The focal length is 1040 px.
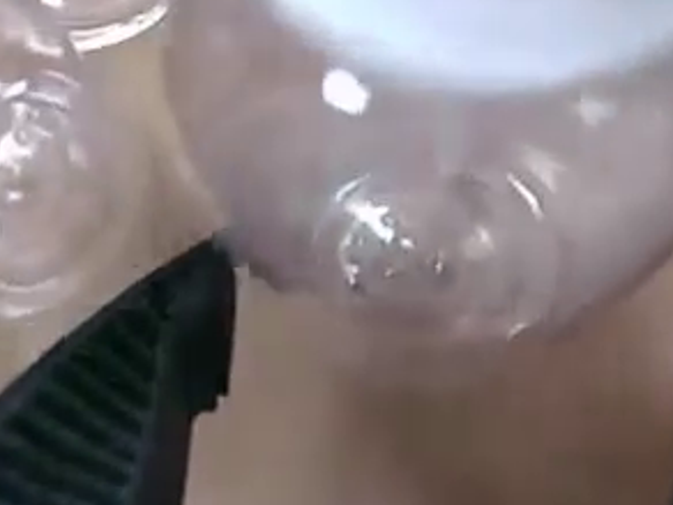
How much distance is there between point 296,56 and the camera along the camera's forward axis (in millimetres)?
163

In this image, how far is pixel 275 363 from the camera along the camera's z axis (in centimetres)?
15.7

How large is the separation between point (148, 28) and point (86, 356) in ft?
0.242

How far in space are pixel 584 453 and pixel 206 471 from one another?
54mm

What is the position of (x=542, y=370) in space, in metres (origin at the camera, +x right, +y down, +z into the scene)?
(0.030, 0.017, 0.153)

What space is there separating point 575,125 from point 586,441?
4.6 centimetres

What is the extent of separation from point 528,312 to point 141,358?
0.065 meters

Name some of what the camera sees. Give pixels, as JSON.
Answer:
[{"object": "clear plastic white-topped bottle", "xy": [432, 217]}]

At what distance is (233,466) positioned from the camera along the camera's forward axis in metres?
0.155

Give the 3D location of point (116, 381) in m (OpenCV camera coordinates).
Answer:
(-0.022, 0.013, 0.107)

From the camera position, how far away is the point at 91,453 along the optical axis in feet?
0.323

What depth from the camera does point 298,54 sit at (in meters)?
0.163

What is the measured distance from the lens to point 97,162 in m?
0.164

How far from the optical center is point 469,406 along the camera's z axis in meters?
0.153

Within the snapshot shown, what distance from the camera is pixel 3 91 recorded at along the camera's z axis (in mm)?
167
